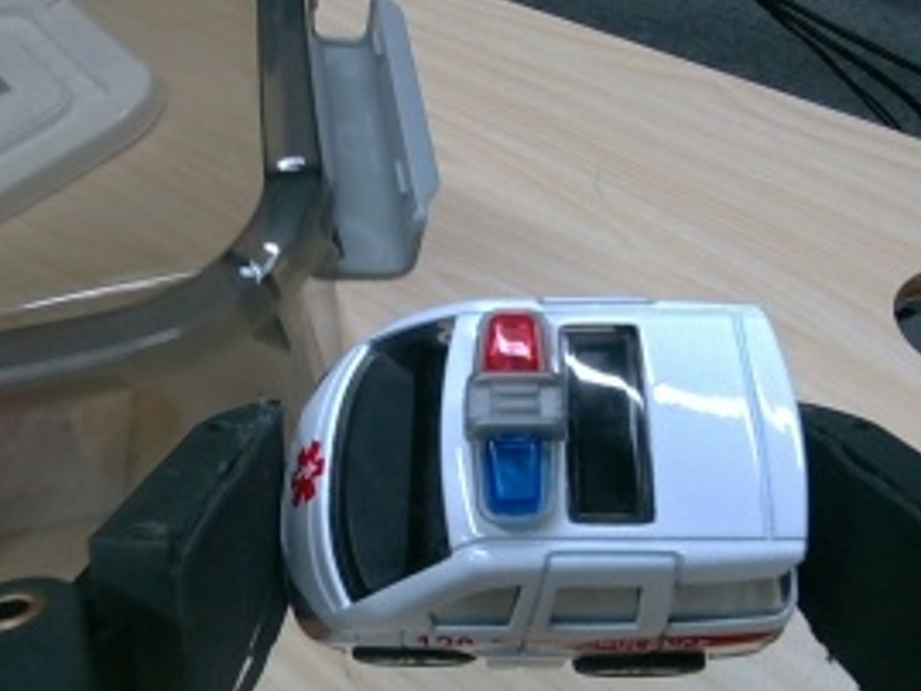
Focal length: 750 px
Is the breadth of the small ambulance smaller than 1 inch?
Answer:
no
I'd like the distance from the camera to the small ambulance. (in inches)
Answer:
2.9 inches
